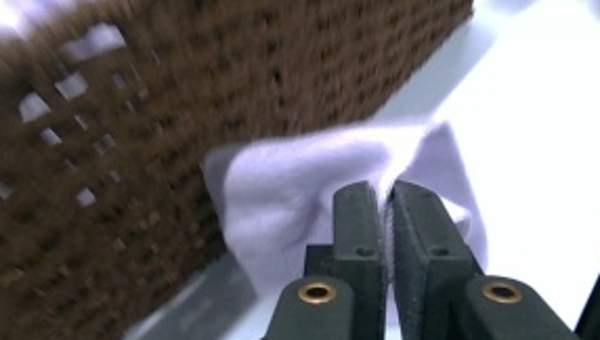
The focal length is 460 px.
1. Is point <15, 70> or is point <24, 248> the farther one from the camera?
Point <24, 248>, it's more distant.
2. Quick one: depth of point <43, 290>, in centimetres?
Roughly 13.4 centimeters from the viewpoint.
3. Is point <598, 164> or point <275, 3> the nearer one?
Should be point <275, 3>.
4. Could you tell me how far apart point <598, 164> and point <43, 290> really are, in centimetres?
It's about 24.7 centimeters.
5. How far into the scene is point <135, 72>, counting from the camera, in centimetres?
The camera is 12.5 centimeters from point <135, 72>.
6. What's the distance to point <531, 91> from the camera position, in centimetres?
Roughly 26.0 centimeters from the viewpoint.
